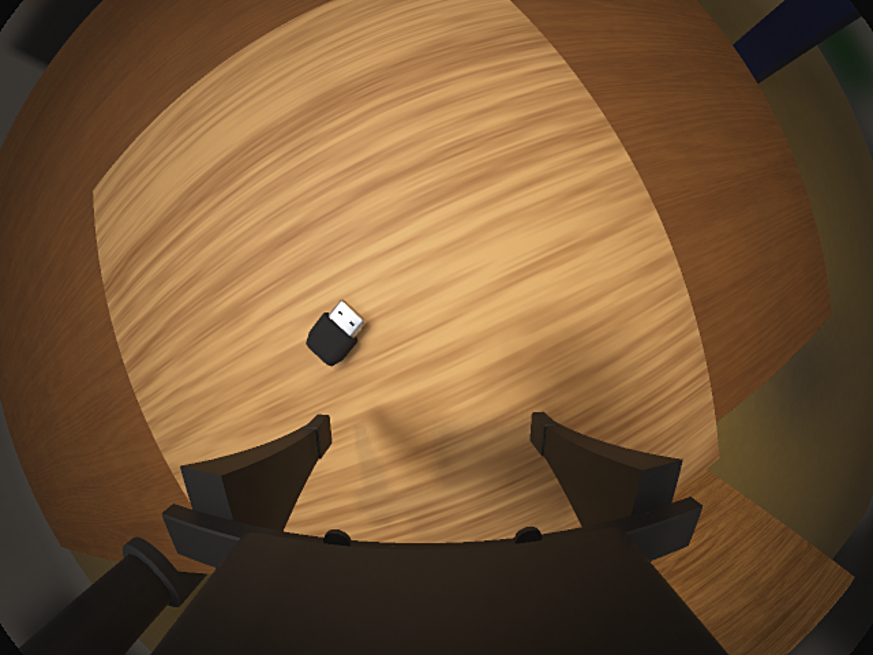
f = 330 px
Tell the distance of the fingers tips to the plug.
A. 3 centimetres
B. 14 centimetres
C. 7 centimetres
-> C
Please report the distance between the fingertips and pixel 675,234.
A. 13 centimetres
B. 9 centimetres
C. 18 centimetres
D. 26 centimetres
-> C
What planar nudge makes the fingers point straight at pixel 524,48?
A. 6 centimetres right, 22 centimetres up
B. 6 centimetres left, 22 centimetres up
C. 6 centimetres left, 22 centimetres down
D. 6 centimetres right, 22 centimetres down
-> A
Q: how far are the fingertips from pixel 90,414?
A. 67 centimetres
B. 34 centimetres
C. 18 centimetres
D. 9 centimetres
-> B
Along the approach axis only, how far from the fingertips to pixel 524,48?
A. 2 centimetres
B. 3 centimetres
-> B
